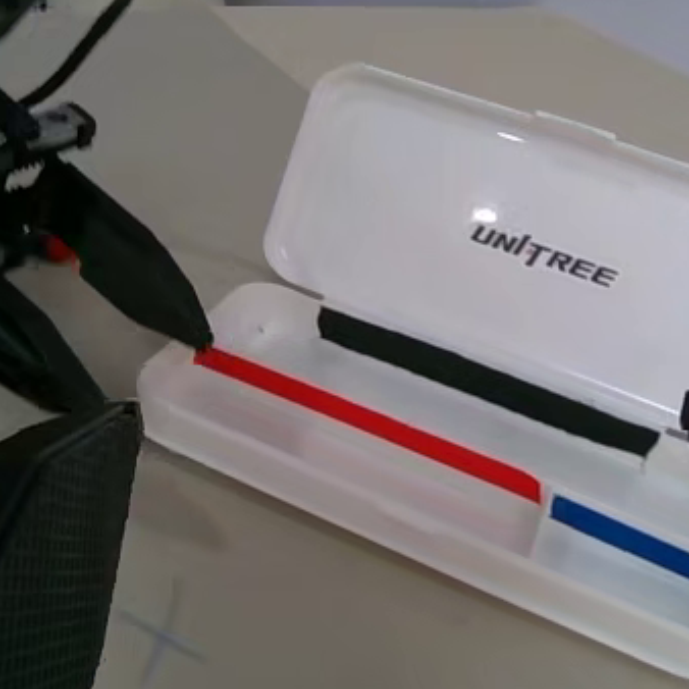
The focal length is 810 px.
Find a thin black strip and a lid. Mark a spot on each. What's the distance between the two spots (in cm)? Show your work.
Thin black strip: pixel (416, 355), depth ≈ 32.0 cm
Lid: pixel (616, 274), depth ≈ 30.2 cm
Offset in the image plane ≈ 7.9 cm
Depth offset = 32.0 - 30.2 = 1.8 cm
Total distance = √(offset in the image plane² + depth offset²) = √(7.9² + 1.8²) = 8.1 cm
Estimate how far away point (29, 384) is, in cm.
21.9
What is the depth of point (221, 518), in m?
0.263
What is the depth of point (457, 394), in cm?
32.0
